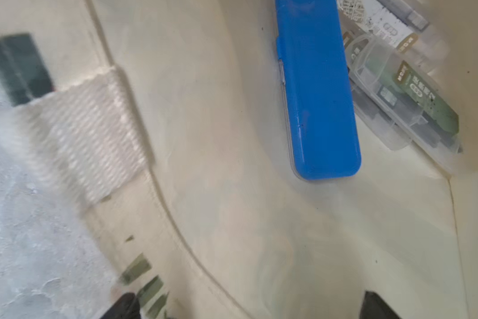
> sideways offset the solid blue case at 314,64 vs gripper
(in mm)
46 millimetres to the right or so.
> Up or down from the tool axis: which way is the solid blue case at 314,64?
It's up.
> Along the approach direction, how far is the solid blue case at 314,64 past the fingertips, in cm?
14.5 centimetres or so.
